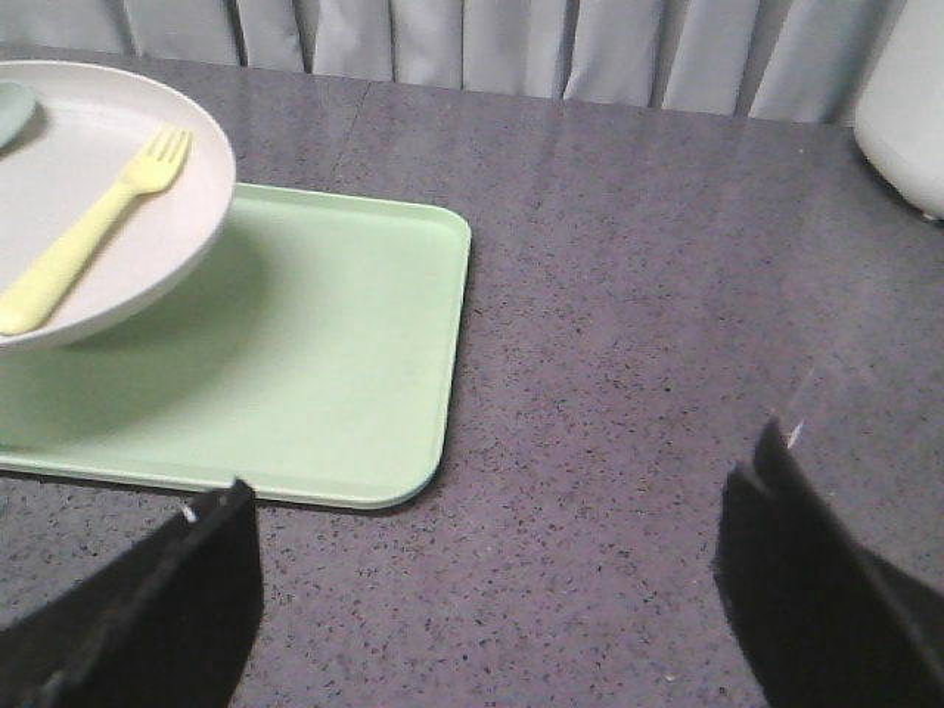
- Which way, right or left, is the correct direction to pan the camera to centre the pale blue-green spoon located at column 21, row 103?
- Left.
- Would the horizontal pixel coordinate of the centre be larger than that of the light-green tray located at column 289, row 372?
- Yes.
